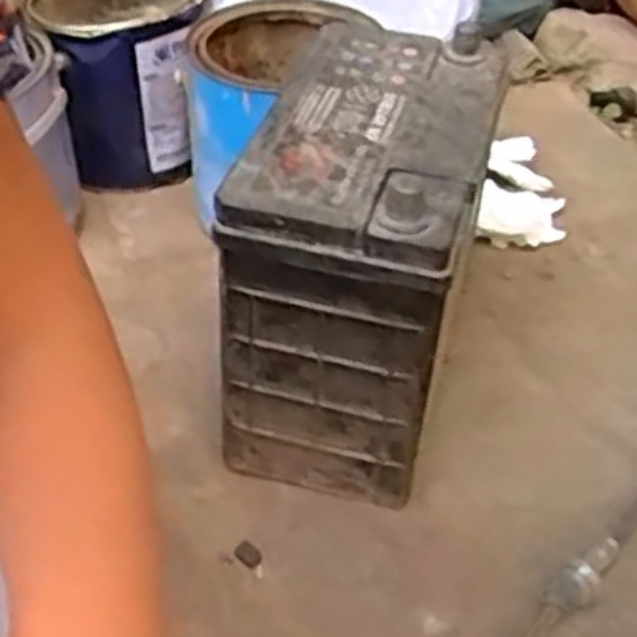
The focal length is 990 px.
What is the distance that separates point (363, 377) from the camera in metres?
0.55

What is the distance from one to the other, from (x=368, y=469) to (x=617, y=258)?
32.9cm

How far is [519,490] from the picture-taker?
63.1cm

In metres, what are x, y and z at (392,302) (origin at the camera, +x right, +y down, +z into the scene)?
(0.038, -0.008, 0.510)

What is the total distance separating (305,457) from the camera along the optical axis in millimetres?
604

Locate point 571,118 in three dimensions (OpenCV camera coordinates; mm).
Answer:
(244, -193, 969)

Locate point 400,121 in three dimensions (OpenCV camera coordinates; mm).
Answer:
(47, -113, 572)

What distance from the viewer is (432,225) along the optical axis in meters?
0.49

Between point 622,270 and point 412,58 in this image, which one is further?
point 622,270

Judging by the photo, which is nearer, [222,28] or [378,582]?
[378,582]

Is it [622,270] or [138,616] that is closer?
[138,616]

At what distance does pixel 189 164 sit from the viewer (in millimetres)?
858

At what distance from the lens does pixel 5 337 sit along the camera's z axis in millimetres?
273

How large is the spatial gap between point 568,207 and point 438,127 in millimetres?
318

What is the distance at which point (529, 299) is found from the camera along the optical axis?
2.526ft

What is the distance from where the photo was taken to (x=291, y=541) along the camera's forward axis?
1.963 ft

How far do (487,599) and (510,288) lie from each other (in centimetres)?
28.0

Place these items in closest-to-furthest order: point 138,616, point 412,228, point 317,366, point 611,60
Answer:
point 138,616 → point 412,228 → point 317,366 → point 611,60

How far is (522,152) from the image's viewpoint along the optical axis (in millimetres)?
877

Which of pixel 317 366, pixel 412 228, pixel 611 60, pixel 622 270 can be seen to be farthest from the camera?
pixel 611 60

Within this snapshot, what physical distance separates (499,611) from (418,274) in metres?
0.20

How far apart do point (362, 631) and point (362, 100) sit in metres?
0.30

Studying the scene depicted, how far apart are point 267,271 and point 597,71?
2.050 feet
